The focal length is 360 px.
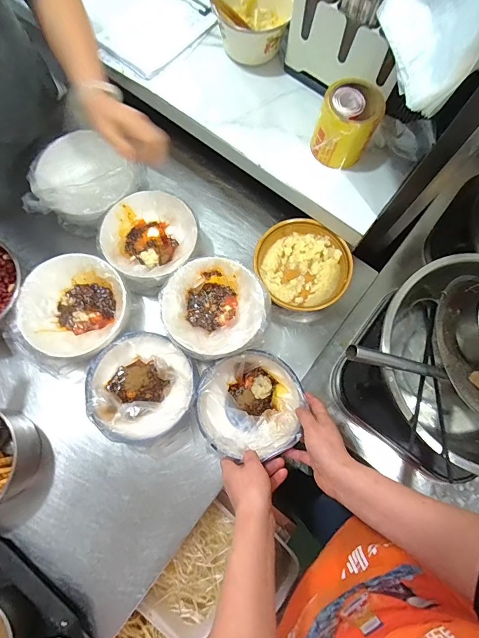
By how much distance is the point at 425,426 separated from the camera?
613 mm

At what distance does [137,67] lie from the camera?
673 millimetres

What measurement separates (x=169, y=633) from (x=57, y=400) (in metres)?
0.437

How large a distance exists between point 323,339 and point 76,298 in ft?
1.532

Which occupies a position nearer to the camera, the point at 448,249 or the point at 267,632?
the point at 267,632

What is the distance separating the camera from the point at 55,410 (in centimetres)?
62.2

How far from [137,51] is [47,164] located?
0.283 metres

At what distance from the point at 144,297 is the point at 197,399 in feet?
0.758

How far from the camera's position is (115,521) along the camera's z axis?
58.7cm

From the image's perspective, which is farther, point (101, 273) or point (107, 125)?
point (101, 273)

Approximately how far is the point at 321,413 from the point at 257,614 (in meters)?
0.263

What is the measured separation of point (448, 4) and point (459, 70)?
7.8cm

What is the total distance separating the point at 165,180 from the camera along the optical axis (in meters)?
0.740

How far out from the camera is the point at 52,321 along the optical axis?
63.0 cm

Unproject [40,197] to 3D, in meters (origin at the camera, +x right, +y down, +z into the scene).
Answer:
(-0.336, -0.206, 0.603)

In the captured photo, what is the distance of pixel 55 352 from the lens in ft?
1.862

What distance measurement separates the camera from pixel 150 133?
55.7 centimetres

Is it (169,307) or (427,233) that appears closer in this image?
(169,307)

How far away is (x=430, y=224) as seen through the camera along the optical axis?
2.430ft

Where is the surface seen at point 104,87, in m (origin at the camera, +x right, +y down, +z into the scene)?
(-0.207, -0.356, 0.548)

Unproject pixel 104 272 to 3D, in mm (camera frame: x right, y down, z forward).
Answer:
(-232, -80, 612)

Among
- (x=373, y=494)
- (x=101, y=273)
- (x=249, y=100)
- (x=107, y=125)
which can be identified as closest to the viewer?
(x=373, y=494)

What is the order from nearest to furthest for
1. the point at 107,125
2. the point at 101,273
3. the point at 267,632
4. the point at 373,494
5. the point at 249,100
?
the point at 267,632
the point at 373,494
the point at 107,125
the point at 101,273
the point at 249,100
